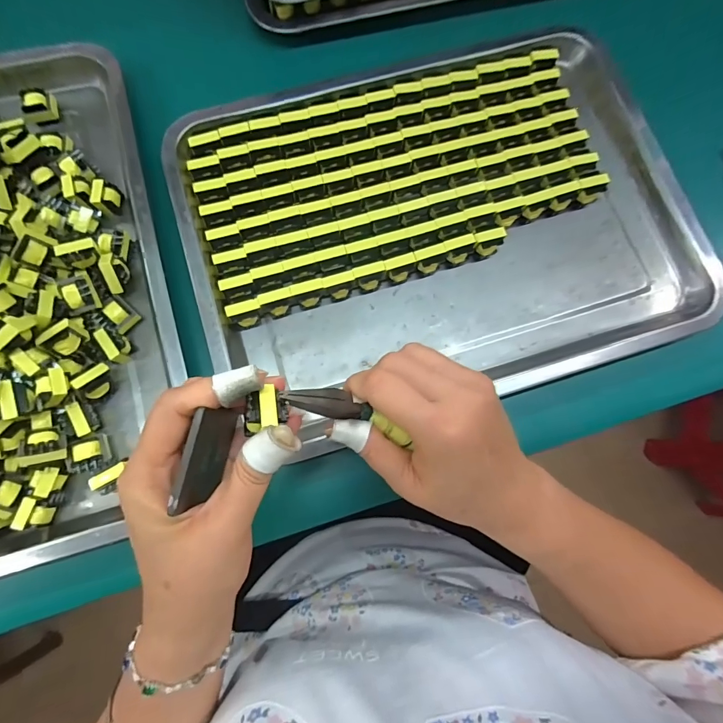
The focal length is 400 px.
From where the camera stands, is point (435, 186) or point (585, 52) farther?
point (585, 52)

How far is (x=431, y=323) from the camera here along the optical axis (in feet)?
1.034

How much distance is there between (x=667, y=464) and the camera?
113.7 cm

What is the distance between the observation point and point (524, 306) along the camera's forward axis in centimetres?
32.2

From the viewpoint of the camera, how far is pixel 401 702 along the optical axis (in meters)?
0.207

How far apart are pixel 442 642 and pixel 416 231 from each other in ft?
0.893

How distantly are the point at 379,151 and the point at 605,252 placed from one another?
0.675 feet

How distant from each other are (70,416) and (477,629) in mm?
295

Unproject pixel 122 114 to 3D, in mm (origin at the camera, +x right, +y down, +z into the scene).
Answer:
(-194, -201, 309)

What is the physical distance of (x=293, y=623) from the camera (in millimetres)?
321

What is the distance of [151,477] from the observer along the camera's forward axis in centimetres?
17.4

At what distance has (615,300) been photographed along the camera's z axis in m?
0.325

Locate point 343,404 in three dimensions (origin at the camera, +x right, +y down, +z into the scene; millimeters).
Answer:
(-10, 22, 207)

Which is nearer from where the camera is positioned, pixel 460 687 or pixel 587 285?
pixel 460 687

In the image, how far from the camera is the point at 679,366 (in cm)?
31.9

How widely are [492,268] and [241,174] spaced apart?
8.40 inches

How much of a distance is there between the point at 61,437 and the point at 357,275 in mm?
231

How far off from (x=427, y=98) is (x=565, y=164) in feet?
0.409

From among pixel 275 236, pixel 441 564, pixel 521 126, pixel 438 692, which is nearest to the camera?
pixel 438 692

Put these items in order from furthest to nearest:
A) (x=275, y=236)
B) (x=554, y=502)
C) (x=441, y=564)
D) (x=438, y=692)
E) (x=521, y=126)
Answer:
(x=441, y=564) → (x=521, y=126) → (x=275, y=236) → (x=554, y=502) → (x=438, y=692)

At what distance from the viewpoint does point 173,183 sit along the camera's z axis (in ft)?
0.992

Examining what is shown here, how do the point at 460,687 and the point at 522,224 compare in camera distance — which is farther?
the point at 522,224

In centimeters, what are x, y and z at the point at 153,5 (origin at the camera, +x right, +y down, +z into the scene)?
(-26.2, -44.9, 47.9)
